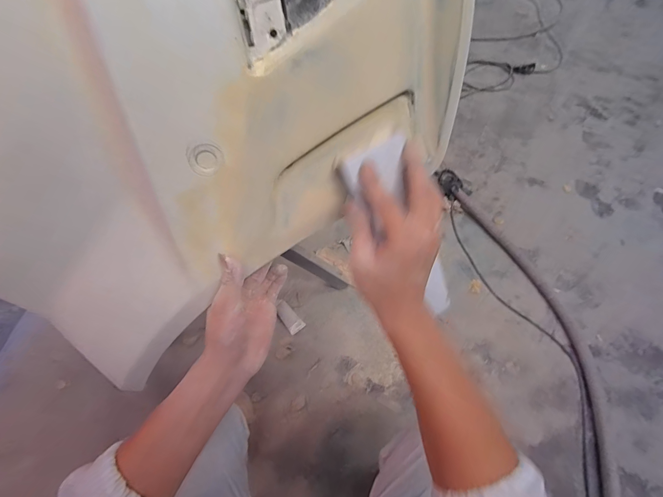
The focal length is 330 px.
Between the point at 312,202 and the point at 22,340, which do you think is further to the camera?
the point at 22,340

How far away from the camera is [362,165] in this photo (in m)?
0.308

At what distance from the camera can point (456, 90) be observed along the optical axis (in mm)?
361

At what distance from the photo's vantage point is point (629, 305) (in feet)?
3.254

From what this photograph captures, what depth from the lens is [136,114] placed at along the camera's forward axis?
0.232 m

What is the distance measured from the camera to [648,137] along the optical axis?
1.427 metres

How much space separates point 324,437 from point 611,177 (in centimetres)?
145.6

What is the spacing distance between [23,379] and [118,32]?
115.5cm

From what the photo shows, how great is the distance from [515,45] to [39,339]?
2.606 m

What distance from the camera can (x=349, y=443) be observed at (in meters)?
0.821

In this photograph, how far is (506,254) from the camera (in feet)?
3.699

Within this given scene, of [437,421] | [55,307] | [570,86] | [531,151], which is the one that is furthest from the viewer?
[570,86]

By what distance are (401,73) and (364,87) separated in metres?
0.041

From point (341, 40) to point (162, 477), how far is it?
43.3 centimetres

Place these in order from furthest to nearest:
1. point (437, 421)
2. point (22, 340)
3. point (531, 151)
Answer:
1. point (531, 151)
2. point (22, 340)
3. point (437, 421)

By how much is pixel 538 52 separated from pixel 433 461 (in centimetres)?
230.2

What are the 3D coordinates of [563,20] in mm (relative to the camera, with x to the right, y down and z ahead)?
(1506, -1478, 2112)

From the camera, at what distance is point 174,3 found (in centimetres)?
21.1

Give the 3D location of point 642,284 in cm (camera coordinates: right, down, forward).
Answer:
(97.6, 11.4, 102.5)

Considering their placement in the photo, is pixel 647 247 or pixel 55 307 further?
pixel 647 247

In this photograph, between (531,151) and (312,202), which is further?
(531,151)

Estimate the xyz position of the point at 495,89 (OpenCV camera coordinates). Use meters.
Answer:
(0.839, -0.814, 1.667)

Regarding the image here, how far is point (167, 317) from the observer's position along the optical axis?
1.158 ft
